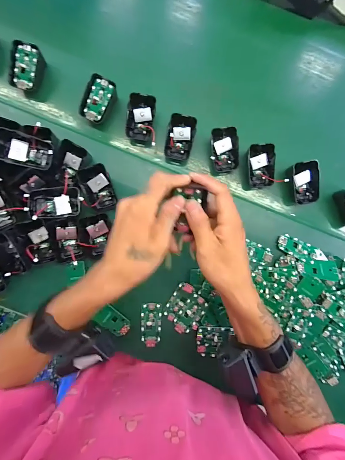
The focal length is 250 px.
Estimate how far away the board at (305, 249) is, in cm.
39.9
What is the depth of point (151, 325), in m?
0.386
